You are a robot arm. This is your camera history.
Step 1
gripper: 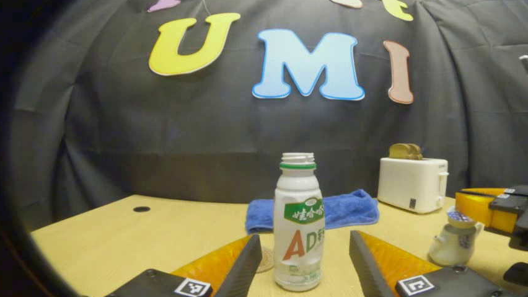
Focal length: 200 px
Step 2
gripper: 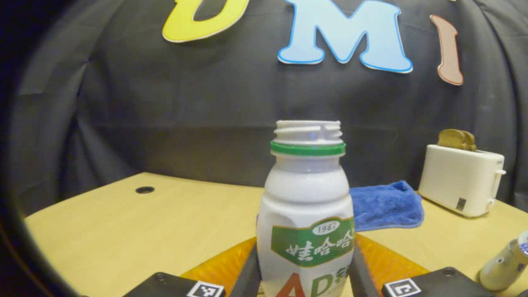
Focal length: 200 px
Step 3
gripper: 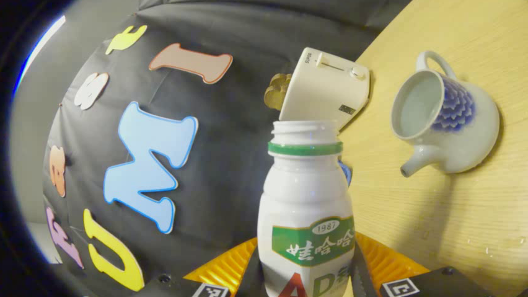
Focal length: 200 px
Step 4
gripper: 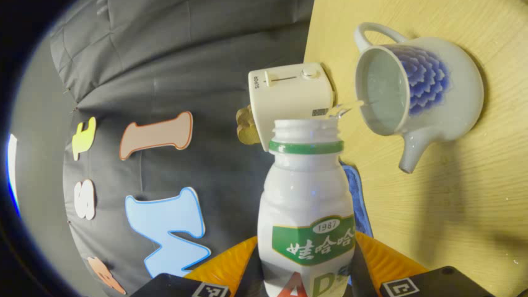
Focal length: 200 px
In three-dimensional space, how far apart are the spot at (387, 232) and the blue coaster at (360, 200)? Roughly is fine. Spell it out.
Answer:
nine centimetres
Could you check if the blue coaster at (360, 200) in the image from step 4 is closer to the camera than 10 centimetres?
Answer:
no
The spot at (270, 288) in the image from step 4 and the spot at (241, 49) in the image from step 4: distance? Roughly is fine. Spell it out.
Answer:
seventy-six centimetres
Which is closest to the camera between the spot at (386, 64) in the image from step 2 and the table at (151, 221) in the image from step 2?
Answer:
the table at (151, 221) in the image from step 2
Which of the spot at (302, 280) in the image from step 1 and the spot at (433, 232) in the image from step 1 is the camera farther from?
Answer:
the spot at (433, 232) in the image from step 1
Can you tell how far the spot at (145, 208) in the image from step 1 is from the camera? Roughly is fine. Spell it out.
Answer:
fifty-two centimetres
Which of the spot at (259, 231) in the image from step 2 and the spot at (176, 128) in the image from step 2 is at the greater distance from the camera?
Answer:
the spot at (176, 128) in the image from step 2
